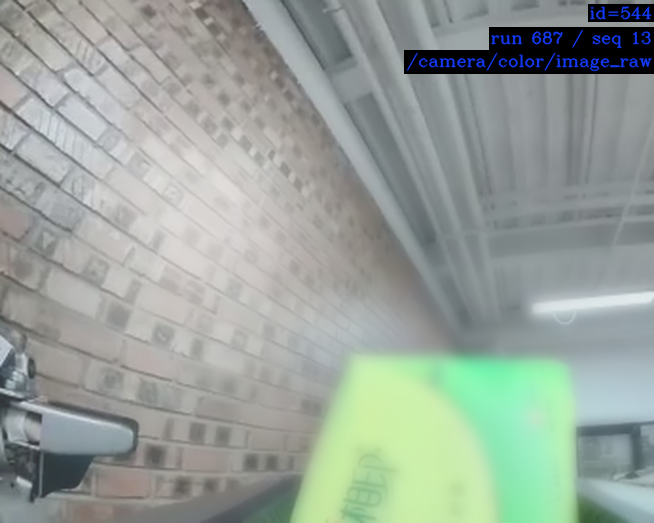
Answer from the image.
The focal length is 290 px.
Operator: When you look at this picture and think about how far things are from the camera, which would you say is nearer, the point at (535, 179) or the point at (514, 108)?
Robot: The point at (514, 108) is in front.
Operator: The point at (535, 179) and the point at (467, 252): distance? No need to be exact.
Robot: roughly 0.8m
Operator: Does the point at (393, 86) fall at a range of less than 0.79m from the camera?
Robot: nope
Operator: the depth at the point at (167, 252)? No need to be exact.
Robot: About 0.7m from the camera.
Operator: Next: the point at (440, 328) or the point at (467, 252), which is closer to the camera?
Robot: Looks like the point at (467, 252).
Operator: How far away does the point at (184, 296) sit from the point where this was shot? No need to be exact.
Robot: Roughly 0.7m from the viewpoint.
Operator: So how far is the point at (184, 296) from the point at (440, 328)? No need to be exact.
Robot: It's about 2.2m.
